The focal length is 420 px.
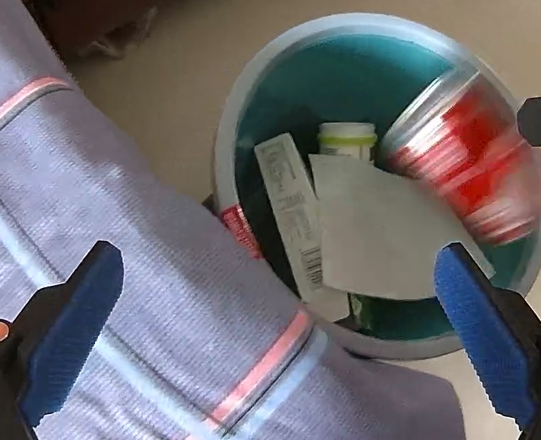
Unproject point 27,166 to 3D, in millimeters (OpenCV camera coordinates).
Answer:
(-96, -17, 144)

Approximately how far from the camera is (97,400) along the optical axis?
0.128m

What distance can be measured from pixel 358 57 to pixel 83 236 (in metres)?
0.238

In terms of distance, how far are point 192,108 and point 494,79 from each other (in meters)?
0.529

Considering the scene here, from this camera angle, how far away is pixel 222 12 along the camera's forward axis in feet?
2.451

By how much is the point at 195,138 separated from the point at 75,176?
54.4 cm

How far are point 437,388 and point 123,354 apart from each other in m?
0.144

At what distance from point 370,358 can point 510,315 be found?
0.139 metres

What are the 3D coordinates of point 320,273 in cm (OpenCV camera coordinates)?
(3.2, 3.6, 27.2)

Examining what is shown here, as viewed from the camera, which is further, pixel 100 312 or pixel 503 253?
pixel 503 253

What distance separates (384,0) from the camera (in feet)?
2.739

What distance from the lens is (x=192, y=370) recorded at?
0.138 m

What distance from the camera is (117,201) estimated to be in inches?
5.86

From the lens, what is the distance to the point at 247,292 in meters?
0.154

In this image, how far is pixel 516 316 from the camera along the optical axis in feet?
0.260

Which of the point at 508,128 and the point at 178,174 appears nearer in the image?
the point at 508,128

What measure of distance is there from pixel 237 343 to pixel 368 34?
0.228 meters

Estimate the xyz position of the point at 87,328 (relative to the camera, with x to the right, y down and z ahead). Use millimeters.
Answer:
(-43, 28, 92)

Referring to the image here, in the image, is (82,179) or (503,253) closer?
(82,179)

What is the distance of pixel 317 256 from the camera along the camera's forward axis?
279 millimetres

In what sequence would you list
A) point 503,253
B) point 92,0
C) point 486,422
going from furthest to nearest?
point 486,422 → point 92,0 → point 503,253

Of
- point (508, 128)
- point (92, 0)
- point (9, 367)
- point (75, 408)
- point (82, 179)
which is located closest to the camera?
point (9, 367)

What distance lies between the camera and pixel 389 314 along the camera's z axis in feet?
0.901
